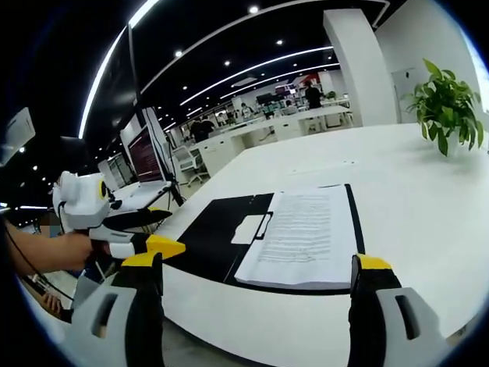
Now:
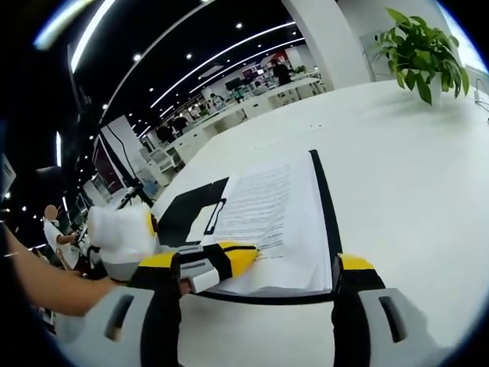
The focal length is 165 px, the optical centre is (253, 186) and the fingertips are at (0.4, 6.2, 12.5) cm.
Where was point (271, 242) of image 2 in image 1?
[318, 250]
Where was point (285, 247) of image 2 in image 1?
[329, 254]
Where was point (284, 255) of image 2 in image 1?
[328, 259]
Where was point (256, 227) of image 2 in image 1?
[303, 237]
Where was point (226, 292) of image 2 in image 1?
[272, 284]
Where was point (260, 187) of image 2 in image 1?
[302, 206]
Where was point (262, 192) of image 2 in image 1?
[305, 211]
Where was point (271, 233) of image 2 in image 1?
[317, 243]
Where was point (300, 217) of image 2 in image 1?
[339, 235]
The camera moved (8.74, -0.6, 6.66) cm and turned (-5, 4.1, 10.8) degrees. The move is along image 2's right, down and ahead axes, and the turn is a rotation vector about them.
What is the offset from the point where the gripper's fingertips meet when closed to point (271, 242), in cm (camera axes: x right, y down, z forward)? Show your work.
Same point in image 1: (318, 250)
Lens distortion: too large to triangulate
Estimated depth ≈ 21.0 cm
Right of the camera ≈ 2.4 cm
Down from the camera ≈ 7.5 cm
From the fingertips = (right, down, depth) - fingertips = (2.4, 7.5, 21.0) - (0.4, 6.2, 12.5) = (2.0, 1.3, 8.5) cm
Would closing now pinch that exact spot? no
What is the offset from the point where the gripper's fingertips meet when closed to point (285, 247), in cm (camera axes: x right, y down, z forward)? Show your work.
Same point in image 1: (329, 254)
Lens distortion: too large to triangulate
Estimated depth ≈ 19.2 cm
Right of the camera ≈ 4.0 cm
Down from the camera ≈ 7.6 cm
From the fingertips = (right, down, depth) - fingertips = (4.0, 7.6, 19.2) - (0.4, 6.2, 12.5) = (3.6, 1.4, 6.7) cm
Would closing now pinch that exact spot? no
